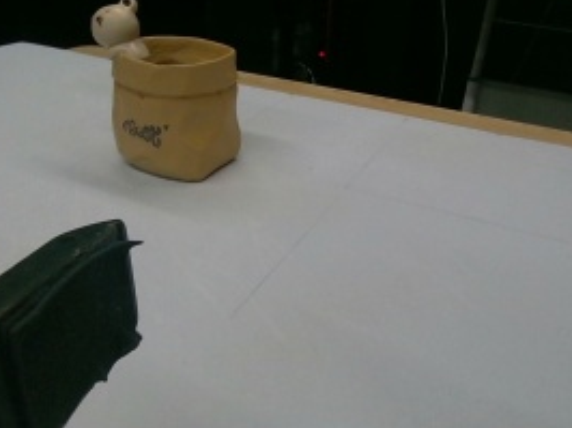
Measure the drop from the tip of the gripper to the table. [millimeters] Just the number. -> 84
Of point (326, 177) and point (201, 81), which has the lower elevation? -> point (326, 177)
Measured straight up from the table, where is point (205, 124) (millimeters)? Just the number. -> 38
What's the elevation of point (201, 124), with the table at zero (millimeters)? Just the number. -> 38
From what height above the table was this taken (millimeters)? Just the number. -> 152
